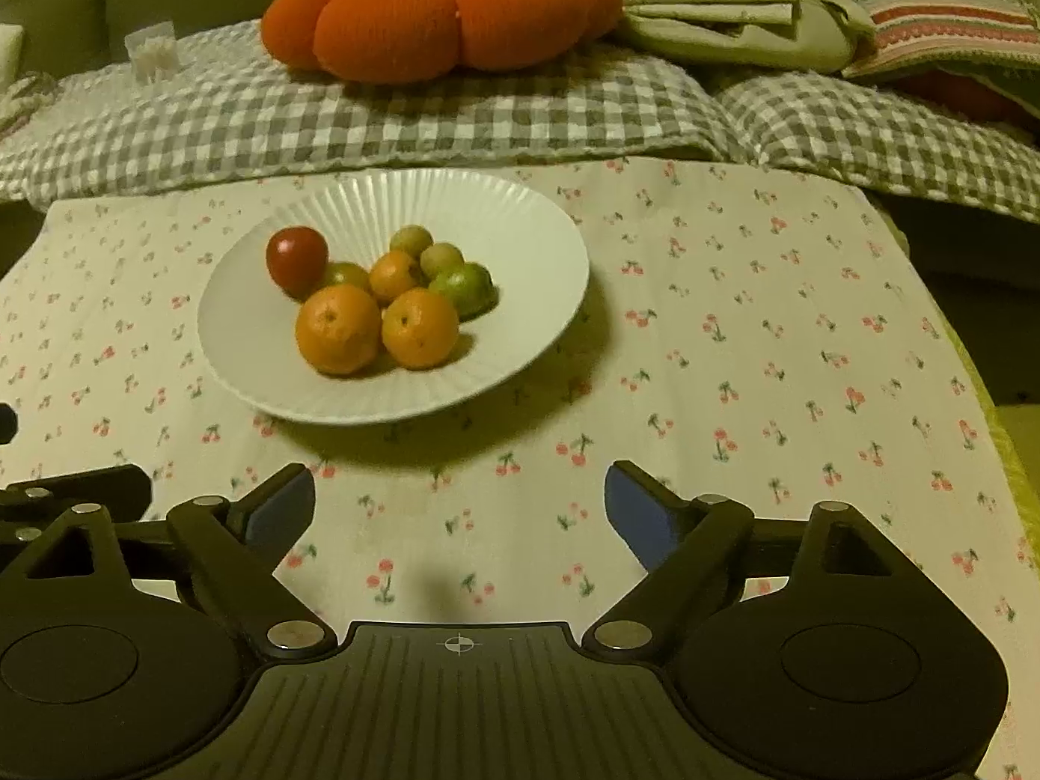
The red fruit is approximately 1.4 in in width.
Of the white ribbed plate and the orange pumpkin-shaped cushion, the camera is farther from the orange pumpkin-shaped cushion.
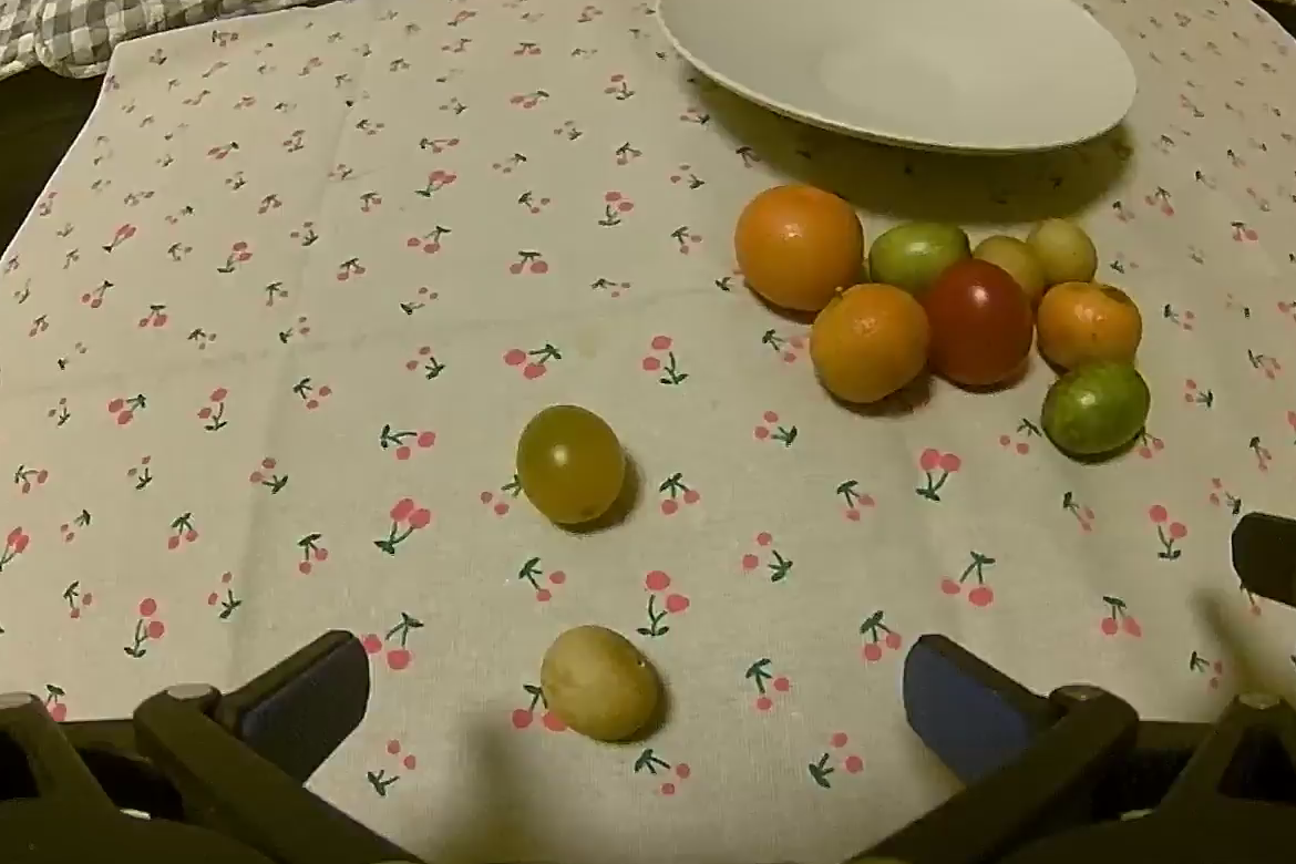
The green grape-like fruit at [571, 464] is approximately 1.2 in in width.
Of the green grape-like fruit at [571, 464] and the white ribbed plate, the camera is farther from the white ribbed plate.
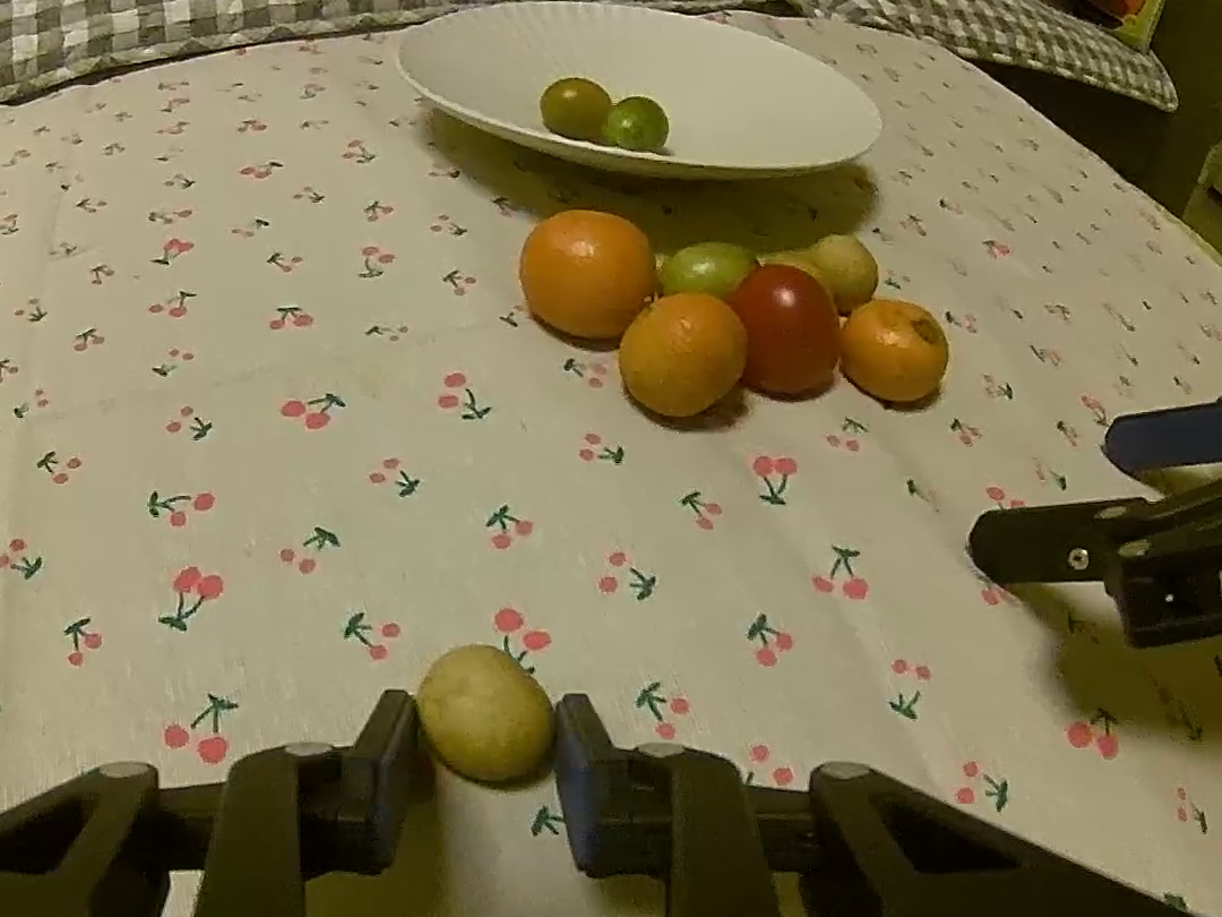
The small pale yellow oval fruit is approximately 0.9 in in width.
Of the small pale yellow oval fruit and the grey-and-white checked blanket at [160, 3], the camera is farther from the grey-and-white checked blanket.
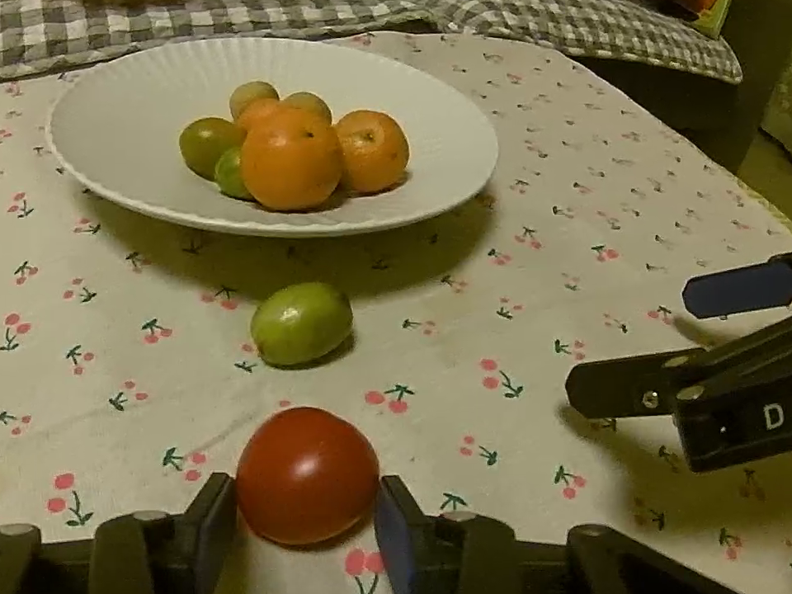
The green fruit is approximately 1.4 in in width.
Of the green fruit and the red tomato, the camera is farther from the green fruit.
